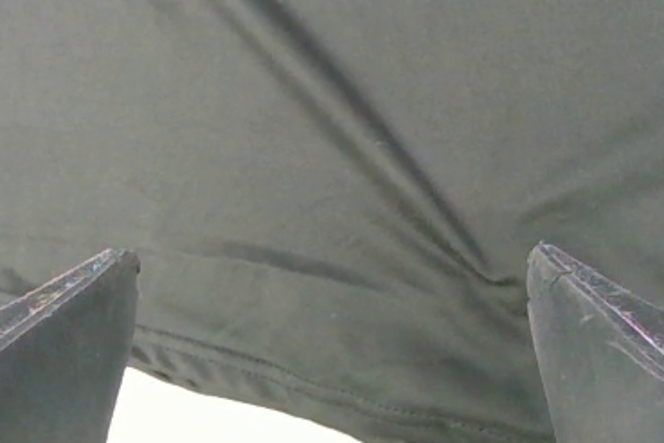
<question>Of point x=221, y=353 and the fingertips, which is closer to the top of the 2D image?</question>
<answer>the fingertips</answer>
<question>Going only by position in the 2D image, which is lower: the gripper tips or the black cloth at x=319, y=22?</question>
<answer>the gripper tips</answer>
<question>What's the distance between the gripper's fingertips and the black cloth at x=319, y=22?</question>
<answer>15.6 cm</answer>
